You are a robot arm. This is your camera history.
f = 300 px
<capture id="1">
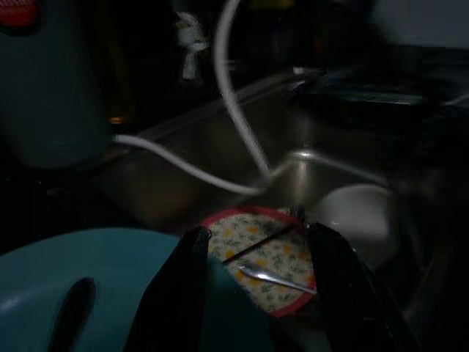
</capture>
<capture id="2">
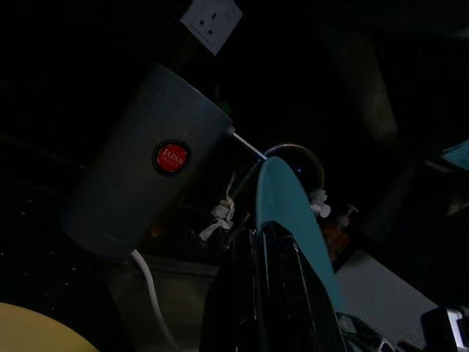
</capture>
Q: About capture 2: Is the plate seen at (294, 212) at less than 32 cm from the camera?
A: Yes
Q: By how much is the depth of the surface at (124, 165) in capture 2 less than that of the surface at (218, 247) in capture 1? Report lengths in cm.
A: 12.7 cm
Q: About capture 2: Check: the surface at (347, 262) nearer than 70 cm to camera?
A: No
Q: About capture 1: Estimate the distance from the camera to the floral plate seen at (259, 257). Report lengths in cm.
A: 46.6 cm
